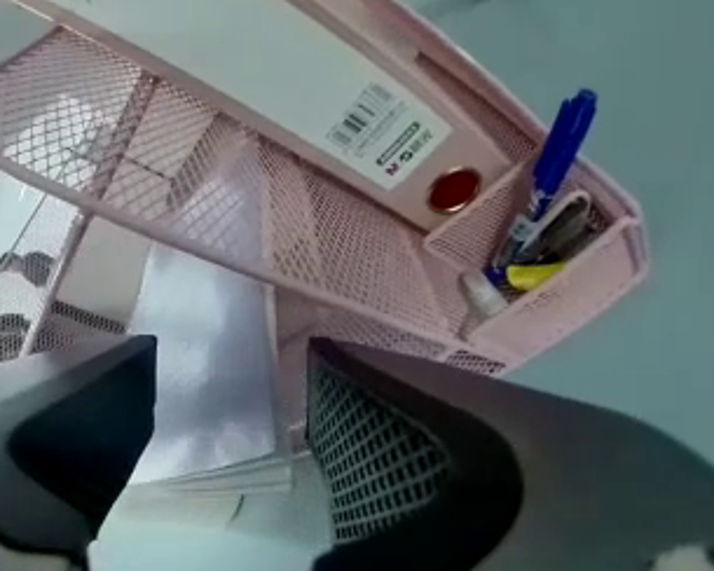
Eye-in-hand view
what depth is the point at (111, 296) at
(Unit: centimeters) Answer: ~73.9 cm
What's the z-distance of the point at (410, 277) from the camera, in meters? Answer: ~0.174 m
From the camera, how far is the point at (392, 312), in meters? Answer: ~0.146 m
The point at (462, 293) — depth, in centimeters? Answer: ~20.1 cm
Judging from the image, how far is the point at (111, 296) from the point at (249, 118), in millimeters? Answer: ~829 mm
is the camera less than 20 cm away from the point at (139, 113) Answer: Yes
